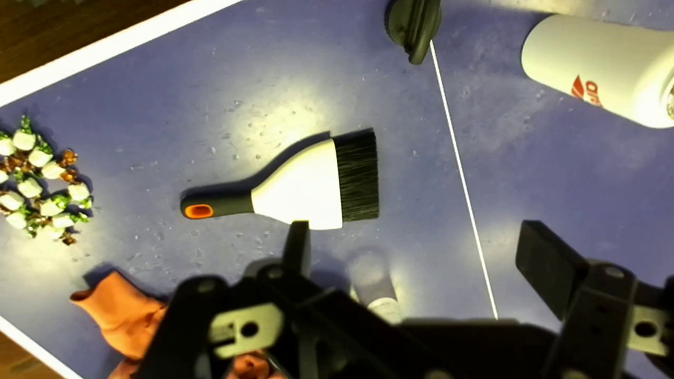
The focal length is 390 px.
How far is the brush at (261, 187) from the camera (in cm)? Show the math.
True size ≈ 29.0 cm
Opposite edges: (181, 197), (377, 175)
Apparent size = sqrt((377 - 181)^2 + (197 - 175)^2) = 197 px
Distance = focal length * true size / apparent size = 390 * 29.0 / 197 = 57.4 cm
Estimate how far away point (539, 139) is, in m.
0.631
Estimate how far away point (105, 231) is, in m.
0.563
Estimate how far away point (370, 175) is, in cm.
58.9
